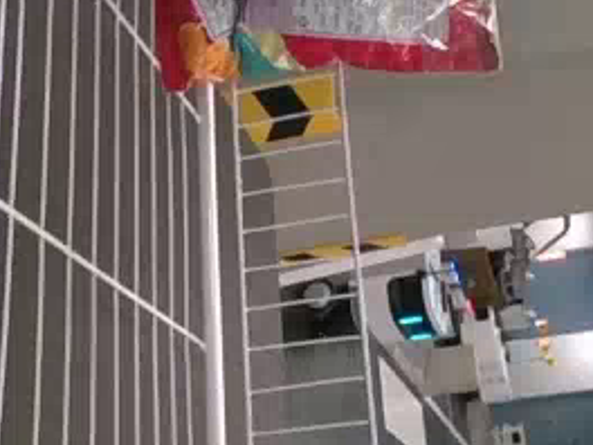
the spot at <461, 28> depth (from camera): 56.2 cm
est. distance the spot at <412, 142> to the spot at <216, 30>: 142.5 cm
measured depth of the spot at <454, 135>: 194.4 cm
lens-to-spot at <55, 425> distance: 37.3 cm
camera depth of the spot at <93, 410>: 40.5 cm
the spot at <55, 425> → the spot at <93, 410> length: 3.3 cm
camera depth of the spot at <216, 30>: 56.2 cm
